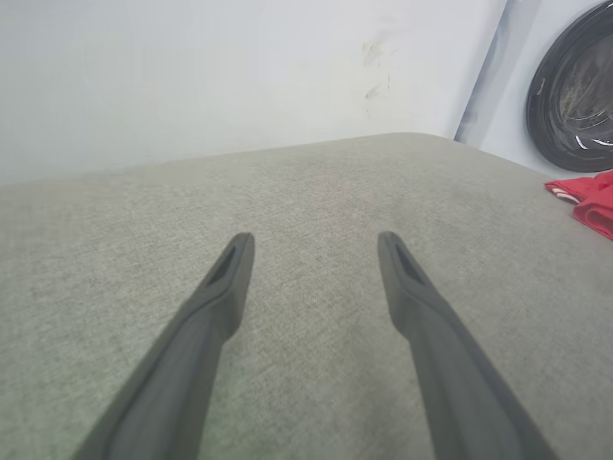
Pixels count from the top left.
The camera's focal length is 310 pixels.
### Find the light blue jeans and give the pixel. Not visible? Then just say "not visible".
not visible

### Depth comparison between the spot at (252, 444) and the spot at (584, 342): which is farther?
spot at (584, 342)

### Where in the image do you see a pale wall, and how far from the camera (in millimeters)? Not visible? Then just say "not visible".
(175, 76), 444 millimetres

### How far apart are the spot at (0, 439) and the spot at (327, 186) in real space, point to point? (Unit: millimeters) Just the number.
247

